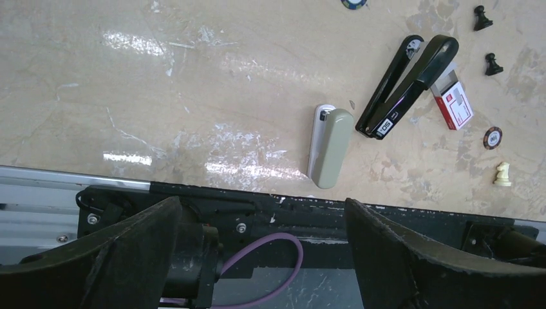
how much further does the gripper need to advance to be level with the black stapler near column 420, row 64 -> 22.9 cm more.
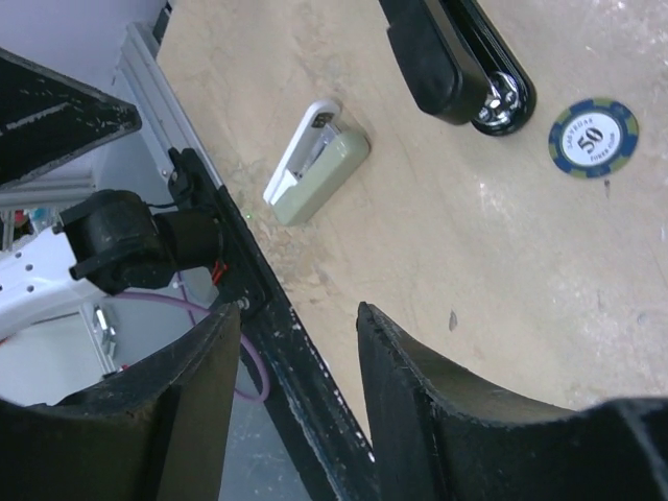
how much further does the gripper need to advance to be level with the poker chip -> 11.9 cm more.
